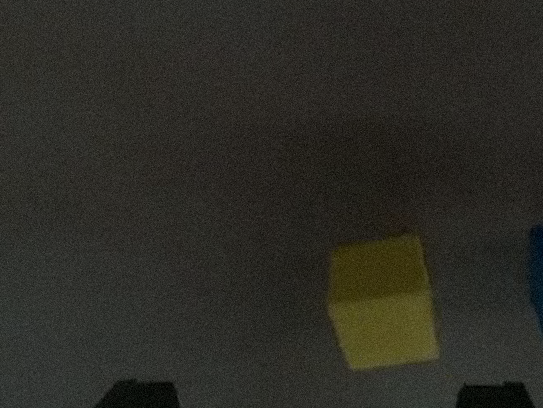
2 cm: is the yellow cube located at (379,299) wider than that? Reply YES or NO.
YES
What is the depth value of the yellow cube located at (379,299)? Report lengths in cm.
32.5 cm
